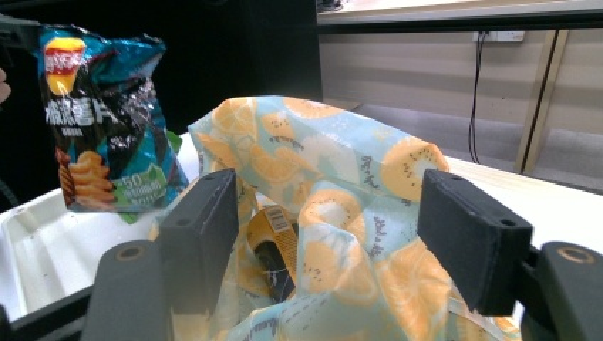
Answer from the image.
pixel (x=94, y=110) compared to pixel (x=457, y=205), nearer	Pixel (x=457, y=205)
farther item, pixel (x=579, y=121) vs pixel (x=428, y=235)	Pixel (x=579, y=121)
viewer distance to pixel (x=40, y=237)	45.1 cm
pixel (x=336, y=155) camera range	17.2 cm
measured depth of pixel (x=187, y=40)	127.1 cm
